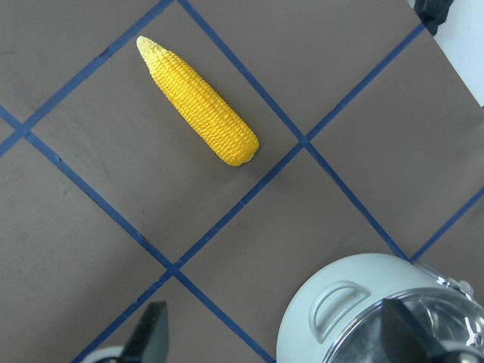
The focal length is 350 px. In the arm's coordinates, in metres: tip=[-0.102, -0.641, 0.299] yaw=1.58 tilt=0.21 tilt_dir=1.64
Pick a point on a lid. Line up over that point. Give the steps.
Lid: pixel (452, 318)
Spot straight below the gripper: (205, 207)
Offset right in the image ≈ 0.282 m
Offset up in the image ≈ -0.131 m
Image right, in the arm's axes = (cos(yaw), sin(yaw)) = (cos(1.58), sin(1.58)) = (-0.009, 1.000)
Image up, in the arm's axes = (-sin(yaw), cos(yaw)) = (-1.000, -0.009)
Move = offset right * image right + offset up * image up = 0.282 * (-0.009, 1.000) + (-0.131) * (-1.000, -0.009) = (0.128, 0.283) m
New position = tip + move = (-0.102, -0.641) + (0.128, 0.283) = (0.026, -0.358) m
Length of the move = sqrt(0.128^2 + 0.283^2) = 0.311 m
Lined up to begin with (within 0.02 m)? 0.311 >= 0.02, so no
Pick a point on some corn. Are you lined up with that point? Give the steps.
Corn: pixel (209, 115)
Spot straight below the gripper: (205, 207)
Offset right in the image ≈ 0.001 m
Offset up in the image ≈ 0.112 m
Image right, in the arm's axes = (cos(yaw), sin(yaw)) = (cos(1.58), sin(1.58)) = (-0.009, 1.000)
Image up, in the arm's axes = (-sin(yaw), cos(yaw)) = (-1.000, -0.009)
Move = offset right * image right + offset up * image up = 0.001 * (-0.009, 1.000) + 0.112 * (-1.000, -0.009) = (-0.112, 0.000) m
New position = tip + move = (-0.102, -0.641) + (-0.112, 0.000) = (-0.214, -0.641) m
Length of the move = sqrt((-0.112)^2 + 0.000^2) = 0.112 m
Lined up (within 0.02 m)? 0.112 >= 0.02, so no
